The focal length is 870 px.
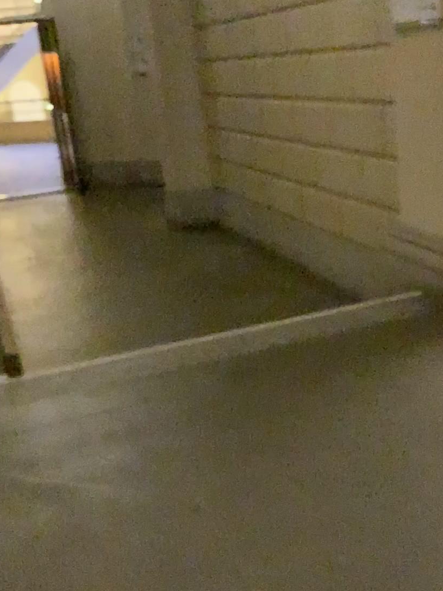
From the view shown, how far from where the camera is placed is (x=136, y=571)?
81.0 inches

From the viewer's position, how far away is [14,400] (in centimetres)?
320

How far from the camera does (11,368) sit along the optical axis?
3.85 metres

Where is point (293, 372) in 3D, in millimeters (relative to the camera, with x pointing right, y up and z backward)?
(264, -283, -3162)

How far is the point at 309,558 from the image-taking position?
2.01 metres

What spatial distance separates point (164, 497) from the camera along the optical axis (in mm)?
2386

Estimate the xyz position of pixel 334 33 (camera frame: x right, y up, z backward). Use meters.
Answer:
(0.64, 1.48, -4.91)

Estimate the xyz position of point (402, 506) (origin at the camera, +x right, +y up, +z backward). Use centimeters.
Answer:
(46, -54, -218)

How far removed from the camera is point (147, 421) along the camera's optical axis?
9.52 ft

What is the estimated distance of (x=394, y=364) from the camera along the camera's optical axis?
3112 millimetres

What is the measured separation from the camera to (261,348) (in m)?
3.44

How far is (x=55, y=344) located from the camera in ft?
14.0
